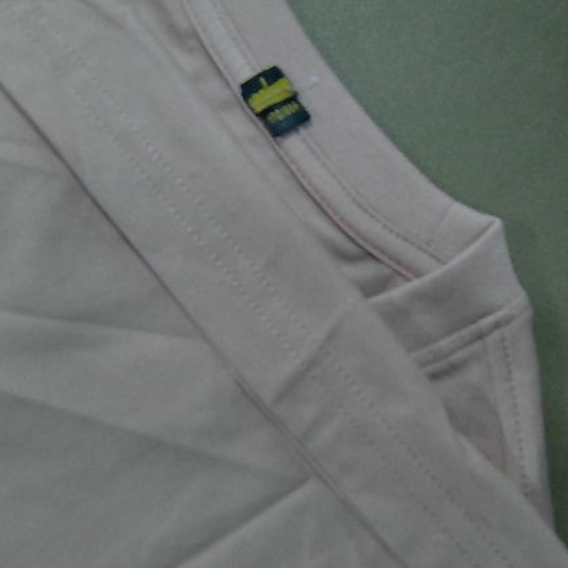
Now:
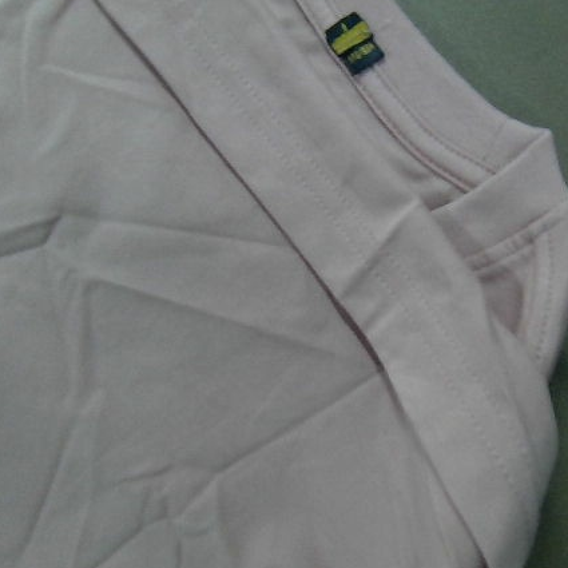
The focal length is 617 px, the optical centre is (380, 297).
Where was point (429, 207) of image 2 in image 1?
[366, 294]
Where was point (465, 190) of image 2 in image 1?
[407, 277]
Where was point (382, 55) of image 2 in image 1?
[308, 117]
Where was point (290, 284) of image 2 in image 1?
[197, 383]
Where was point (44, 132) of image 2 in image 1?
out of view
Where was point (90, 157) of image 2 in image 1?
out of view
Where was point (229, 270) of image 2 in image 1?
[122, 367]
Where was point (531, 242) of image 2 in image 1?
[481, 338]
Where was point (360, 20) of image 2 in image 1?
[282, 76]
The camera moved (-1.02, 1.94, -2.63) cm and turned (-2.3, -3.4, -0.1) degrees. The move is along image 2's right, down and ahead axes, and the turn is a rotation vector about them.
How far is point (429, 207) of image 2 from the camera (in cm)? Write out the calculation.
In image 1: (366, 294)
Lens distortion: small
Corrected for the turn = (366, 294) rotated by (2.3, 3.4, 0.1) degrees = (403, 269)
Parallax in y = 269 − 207 = 62 px
Pixels from centre = 269 − 297 = -28 px
Depth = (focal length × move down − pixels from centre × move ahead) ÷ parallax = (617 × 1.94 − (-28) × (-2.63)) ÷ 62 = (1196.98 − 73.64) ÷ 62 = 1123.34 ÷ 62 = 18.1 cm
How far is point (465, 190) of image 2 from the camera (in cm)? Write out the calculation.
In image 1: (407, 277)
Lens distortion: small
Corrected for the turn = (407, 277) rotated by (2.3, 3.4, 0.1) degrees = (444, 252)
Parallax in y = 252 − 190 = 62 px
Pixels from centre = 252 − 297 = -45 px
Depth = (focal length × move down − pixels from centre × move ahead) ÷ parallax = (617 × 1.94 − (-45) × (-2.63)) ÷ 62 = (1196.98 − 118.35) ÷ 62 = 1078.63 ÷ 62 = 17.4 cm
